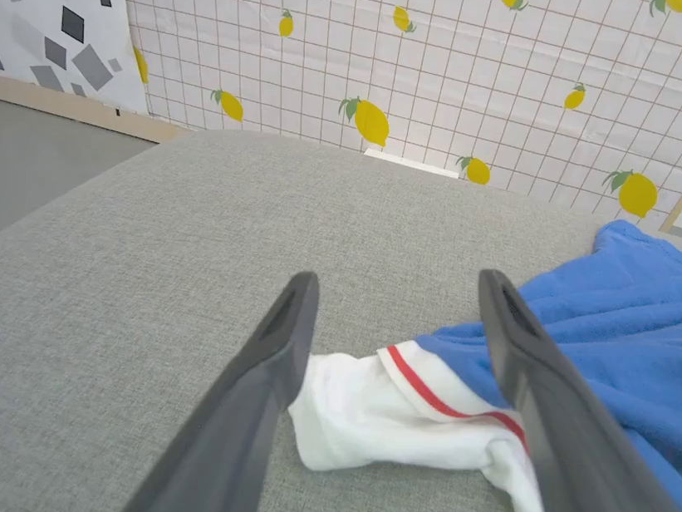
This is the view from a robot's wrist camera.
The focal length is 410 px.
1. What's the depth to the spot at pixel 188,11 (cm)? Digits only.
87.3
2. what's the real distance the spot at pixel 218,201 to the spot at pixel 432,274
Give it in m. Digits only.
0.165
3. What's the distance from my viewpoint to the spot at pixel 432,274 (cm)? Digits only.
25.7
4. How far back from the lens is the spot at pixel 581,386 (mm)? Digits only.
66
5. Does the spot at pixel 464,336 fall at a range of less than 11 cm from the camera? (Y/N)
N
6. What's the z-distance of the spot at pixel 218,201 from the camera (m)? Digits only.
0.307
